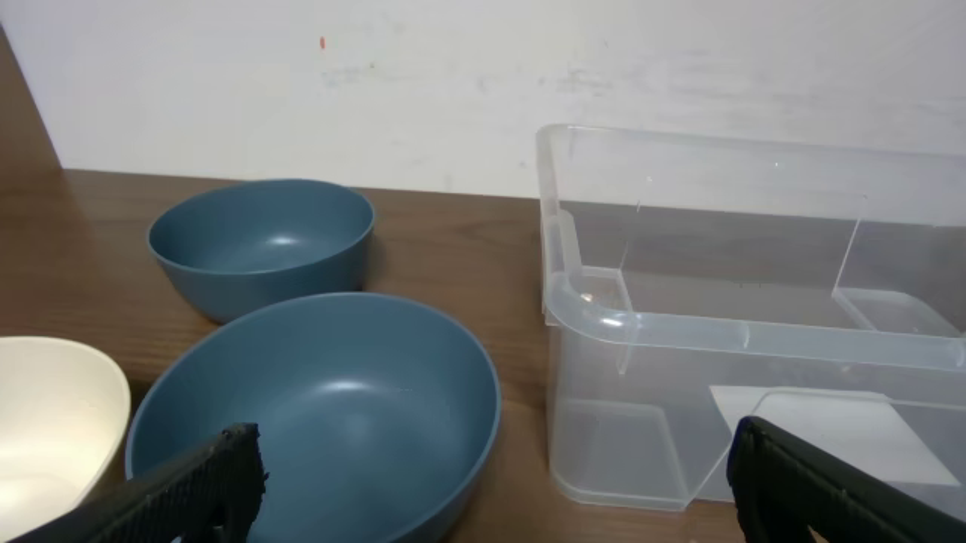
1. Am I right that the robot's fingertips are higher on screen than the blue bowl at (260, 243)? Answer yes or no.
No.
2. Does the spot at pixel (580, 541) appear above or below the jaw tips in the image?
In the image, the spot at pixel (580, 541) is below the jaw tips.
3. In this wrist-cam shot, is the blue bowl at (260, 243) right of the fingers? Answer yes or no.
no
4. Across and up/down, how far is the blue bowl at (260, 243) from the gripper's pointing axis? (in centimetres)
You'd move 21.4 centimetres left and 10.6 centimetres down.
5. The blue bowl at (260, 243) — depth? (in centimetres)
Maybe 46.1 centimetres.
